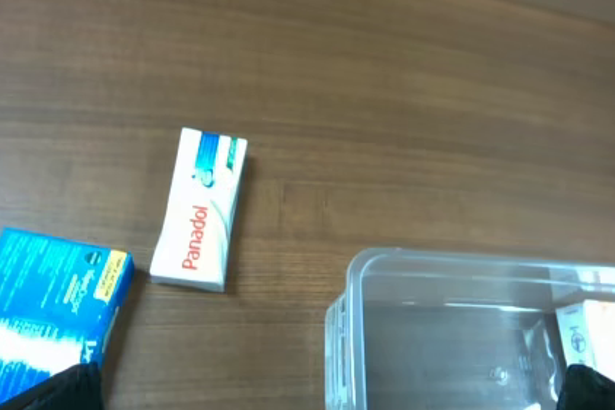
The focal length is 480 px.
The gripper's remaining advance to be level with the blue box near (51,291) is 0.169 metres.
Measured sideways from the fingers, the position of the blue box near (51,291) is 0.173 metres left.
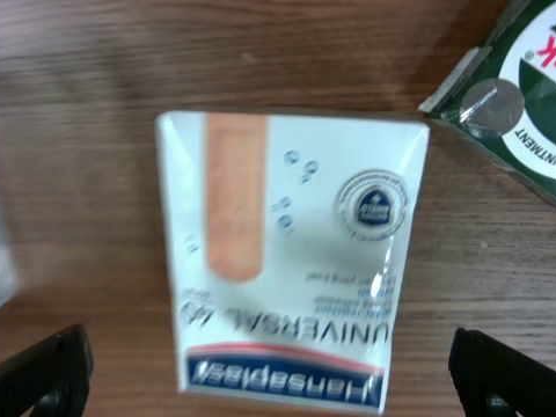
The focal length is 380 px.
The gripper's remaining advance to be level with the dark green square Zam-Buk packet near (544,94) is 0.045 metres.
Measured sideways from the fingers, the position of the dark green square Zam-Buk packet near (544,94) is 0.079 metres right.
